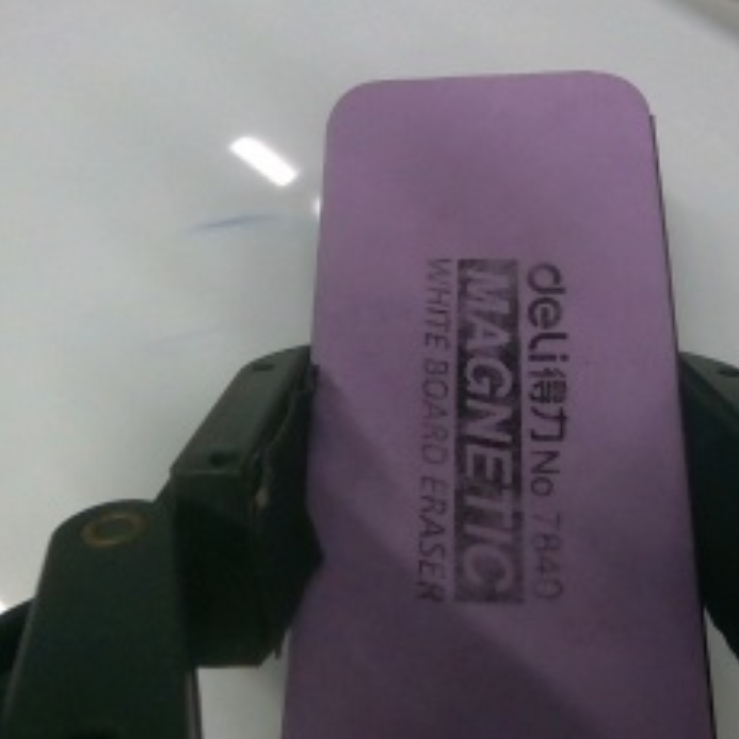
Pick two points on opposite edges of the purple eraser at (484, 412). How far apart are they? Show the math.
True size ~ 4.3 cm
Opposite edges: (315, 412), (679, 412)
Size in the image = 679 - 315 = 364 px
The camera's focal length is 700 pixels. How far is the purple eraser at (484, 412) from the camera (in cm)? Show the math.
Distance from the camera = focal length * true size / size in the image = 700 * 4.3 / 364 = 8.3 cm
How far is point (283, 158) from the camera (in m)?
0.14
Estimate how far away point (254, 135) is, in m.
0.14
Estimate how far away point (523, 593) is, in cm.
7.7
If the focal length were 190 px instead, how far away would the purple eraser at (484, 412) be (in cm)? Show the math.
Distance from the camera = focal length * true size / size in the image = 190 * 4.3 / 364 = 2.2 cm
